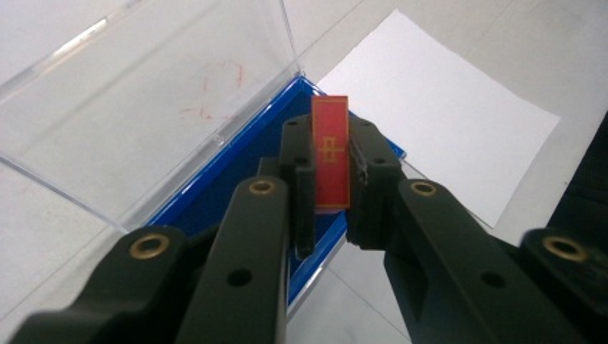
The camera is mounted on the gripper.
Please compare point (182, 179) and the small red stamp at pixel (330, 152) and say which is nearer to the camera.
the small red stamp at pixel (330, 152)
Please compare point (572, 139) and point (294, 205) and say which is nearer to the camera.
point (294, 205)
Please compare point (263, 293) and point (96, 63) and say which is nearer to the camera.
point (263, 293)
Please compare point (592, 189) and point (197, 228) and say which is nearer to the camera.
point (197, 228)
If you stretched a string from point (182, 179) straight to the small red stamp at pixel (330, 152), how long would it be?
approximately 115 mm
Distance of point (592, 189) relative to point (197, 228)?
approximately 258 mm
